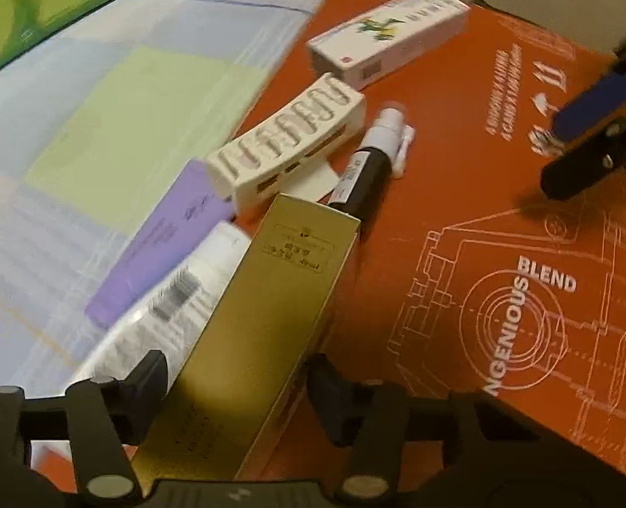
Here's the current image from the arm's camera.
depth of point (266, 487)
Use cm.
It's about 6.1cm away.

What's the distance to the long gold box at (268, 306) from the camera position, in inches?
Roughly 5.4in from the viewpoint.

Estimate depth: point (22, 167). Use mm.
The depth is 261mm.

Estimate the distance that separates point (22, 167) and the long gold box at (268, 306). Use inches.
Roughly 9.6in in a straight line.

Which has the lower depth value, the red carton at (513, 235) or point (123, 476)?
Point (123, 476) is nearer.

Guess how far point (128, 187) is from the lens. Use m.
Approximately 0.246m.

